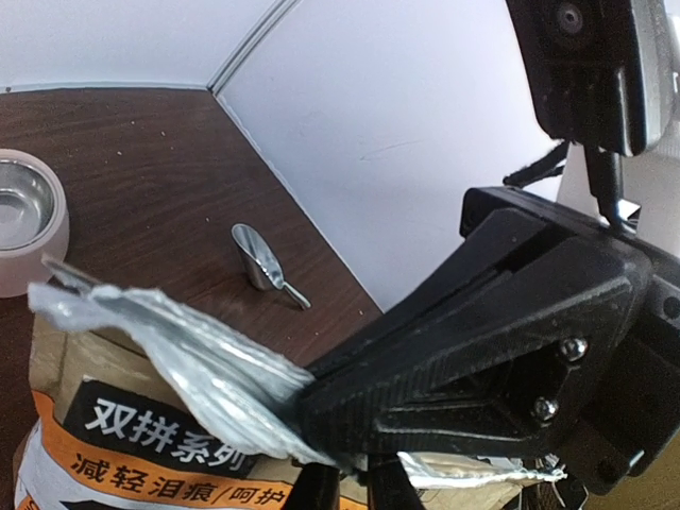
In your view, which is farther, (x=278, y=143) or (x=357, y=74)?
(x=278, y=143)

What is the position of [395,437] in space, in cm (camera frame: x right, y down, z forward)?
(1.1, 3.9, 7.4)

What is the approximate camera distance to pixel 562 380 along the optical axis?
0.073 meters

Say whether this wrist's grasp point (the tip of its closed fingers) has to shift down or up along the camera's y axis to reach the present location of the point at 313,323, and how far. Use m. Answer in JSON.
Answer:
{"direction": "down", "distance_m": 0.040}

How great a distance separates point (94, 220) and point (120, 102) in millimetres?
265

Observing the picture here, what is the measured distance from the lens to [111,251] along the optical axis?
1.175 ft

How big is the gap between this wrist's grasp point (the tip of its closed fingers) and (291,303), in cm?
47.0

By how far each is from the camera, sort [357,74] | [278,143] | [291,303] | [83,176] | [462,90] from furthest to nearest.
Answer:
[278,143]
[357,74]
[462,90]
[291,303]
[83,176]

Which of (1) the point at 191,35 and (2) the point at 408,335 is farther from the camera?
(1) the point at 191,35

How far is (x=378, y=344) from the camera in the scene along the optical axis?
2.95 inches

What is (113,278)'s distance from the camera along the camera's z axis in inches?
13.55

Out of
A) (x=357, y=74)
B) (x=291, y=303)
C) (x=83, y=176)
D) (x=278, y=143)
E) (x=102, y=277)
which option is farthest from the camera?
(x=278, y=143)

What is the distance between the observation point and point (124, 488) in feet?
0.289

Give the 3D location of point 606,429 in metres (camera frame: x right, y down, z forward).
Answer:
(0.072, 0.046, 0.075)

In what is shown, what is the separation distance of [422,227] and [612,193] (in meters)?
0.647

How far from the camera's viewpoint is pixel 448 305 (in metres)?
0.078

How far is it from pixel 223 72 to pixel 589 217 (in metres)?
0.846

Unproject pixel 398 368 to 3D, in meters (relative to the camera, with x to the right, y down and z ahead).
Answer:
(0.010, 0.020, 0.067)

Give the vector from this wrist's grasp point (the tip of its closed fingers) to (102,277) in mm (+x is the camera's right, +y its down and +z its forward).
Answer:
(-276, -39, 241)

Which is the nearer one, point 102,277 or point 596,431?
point 596,431

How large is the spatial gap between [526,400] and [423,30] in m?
0.707

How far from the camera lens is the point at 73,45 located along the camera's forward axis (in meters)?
0.368

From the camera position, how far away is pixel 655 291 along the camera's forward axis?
0.224ft

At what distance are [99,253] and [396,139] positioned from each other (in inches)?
22.06

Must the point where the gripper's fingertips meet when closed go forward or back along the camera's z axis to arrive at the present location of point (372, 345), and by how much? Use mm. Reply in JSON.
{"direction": "back", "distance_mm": 18}

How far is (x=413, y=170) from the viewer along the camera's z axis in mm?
688

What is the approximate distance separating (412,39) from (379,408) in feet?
2.352
